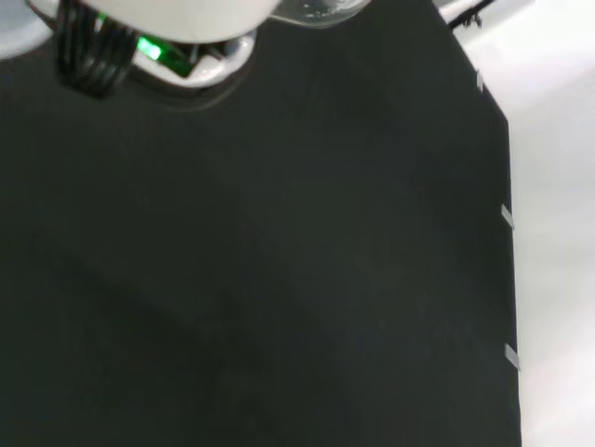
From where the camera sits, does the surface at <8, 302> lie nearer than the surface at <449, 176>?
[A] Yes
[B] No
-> [A] Yes
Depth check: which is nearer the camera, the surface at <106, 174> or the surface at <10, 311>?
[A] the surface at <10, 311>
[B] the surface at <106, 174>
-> [A] the surface at <10, 311>
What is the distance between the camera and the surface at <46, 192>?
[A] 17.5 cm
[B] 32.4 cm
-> [B] 32.4 cm
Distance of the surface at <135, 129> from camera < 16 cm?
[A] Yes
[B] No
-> [B] No
